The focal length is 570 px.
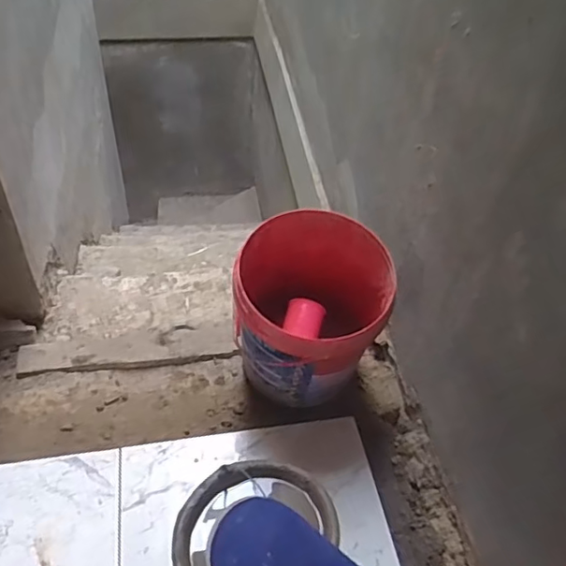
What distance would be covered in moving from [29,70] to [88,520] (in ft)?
3.393

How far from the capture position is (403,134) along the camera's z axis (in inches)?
46.39

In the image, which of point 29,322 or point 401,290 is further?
point 29,322

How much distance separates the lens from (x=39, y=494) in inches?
43.43

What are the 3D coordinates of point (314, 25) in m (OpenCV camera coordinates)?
(0.102, -0.824, 1.833)

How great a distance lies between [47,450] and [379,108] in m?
1.050

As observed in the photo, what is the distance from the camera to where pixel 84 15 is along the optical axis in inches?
83.37

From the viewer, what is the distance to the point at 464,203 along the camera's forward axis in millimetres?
936

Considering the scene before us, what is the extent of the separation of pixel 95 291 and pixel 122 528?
66.7 cm

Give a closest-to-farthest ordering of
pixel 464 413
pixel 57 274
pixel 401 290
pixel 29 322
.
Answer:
pixel 464 413
pixel 401 290
pixel 29 322
pixel 57 274

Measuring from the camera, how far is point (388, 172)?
127.4 centimetres

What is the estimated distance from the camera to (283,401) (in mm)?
1276

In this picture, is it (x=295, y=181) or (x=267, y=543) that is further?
(x=295, y=181)

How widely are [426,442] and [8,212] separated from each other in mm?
992

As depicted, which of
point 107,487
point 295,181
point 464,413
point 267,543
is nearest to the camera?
point 267,543

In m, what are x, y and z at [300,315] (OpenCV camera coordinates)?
(0.038, 0.071, 1.238)

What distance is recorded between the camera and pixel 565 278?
0.684 metres

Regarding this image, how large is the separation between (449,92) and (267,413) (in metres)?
0.768

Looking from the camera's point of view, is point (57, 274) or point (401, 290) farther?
point (57, 274)

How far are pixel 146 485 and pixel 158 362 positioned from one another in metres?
0.328

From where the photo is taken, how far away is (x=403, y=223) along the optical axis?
46.96 inches

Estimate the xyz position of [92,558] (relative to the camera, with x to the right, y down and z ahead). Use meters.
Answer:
(-0.344, 0.497, 1.028)

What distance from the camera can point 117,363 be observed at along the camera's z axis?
135.8 cm
